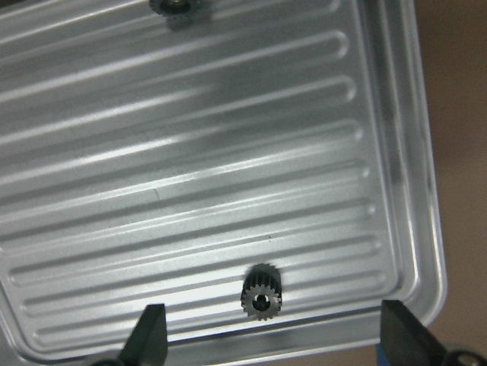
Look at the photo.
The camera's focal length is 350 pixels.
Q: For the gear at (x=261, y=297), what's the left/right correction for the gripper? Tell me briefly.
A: The lateral offset of the gear at (x=261, y=297) from the gripper fingertips is 3 mm left.
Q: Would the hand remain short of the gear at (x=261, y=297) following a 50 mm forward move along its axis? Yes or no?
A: no
